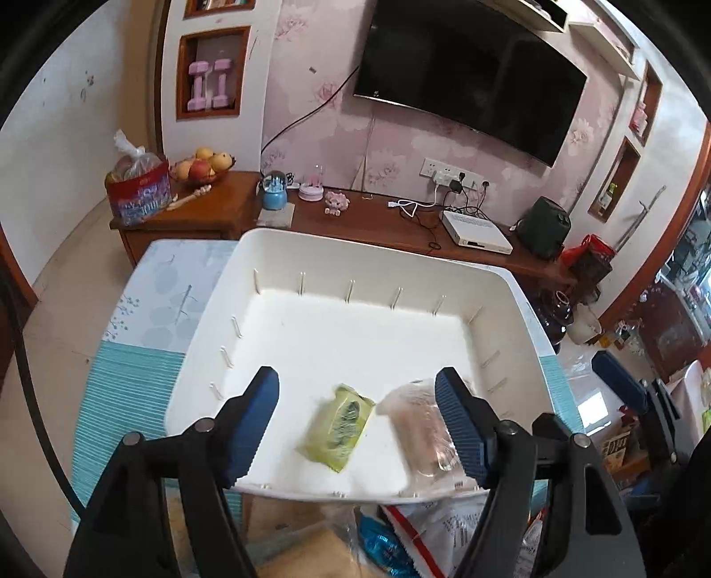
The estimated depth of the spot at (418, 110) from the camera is 90cm.
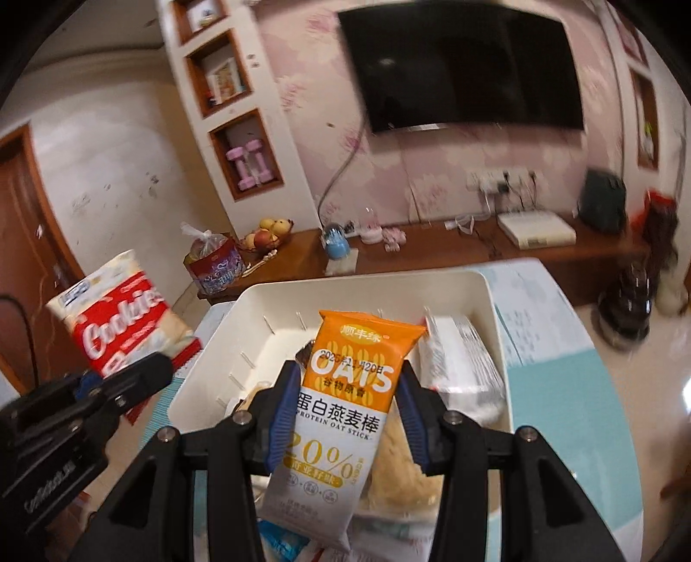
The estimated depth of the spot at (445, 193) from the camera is 112cm.
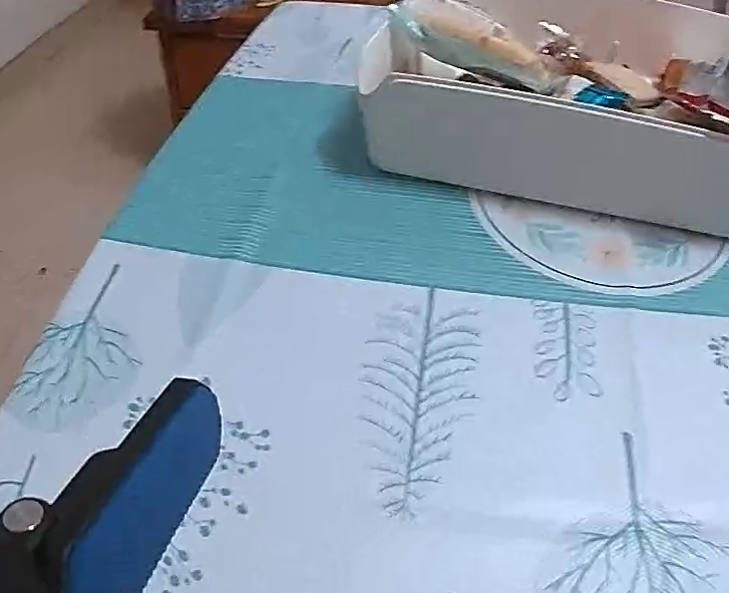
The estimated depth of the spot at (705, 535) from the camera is 25cm.
